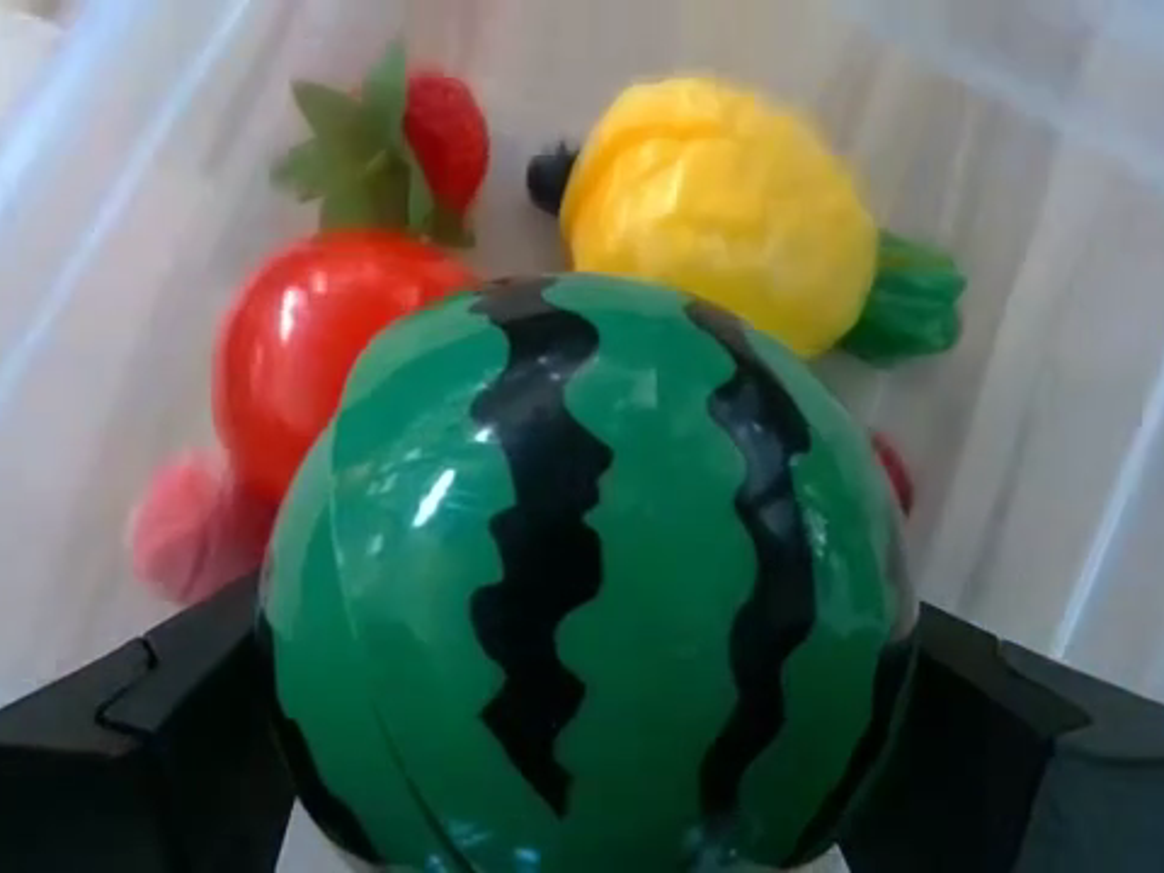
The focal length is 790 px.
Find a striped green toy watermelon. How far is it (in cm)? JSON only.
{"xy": [580, 558], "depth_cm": 6.1}
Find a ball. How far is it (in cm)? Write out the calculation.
Position in the image: (301, 634)
Opposite edges: (267, 573), (903, 573)
Size in the image = 903 - 267 = 636 px
True size ≈ 5.6 cm
Depth = focal length · true size / size in the image = 790 · 5.6 / 636 = 7.0 cm
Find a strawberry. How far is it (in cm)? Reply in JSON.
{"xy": [437, 132], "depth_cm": 14.9}
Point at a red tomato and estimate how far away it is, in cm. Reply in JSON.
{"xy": [316, 343], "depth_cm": 11.9}
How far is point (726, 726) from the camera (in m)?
0.06
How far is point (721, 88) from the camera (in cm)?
13.8
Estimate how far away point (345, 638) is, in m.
0.07
